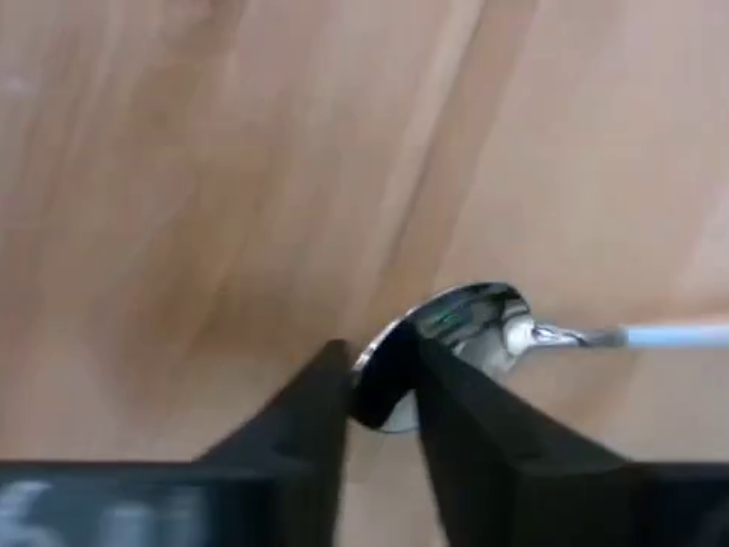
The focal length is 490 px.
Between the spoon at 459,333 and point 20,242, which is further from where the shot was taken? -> spoon at 459,333
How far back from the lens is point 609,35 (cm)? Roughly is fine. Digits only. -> 12
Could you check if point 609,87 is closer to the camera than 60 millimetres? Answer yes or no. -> no
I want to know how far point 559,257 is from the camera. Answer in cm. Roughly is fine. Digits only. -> 13
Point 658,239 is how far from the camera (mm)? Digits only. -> 140
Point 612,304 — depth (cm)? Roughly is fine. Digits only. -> 14
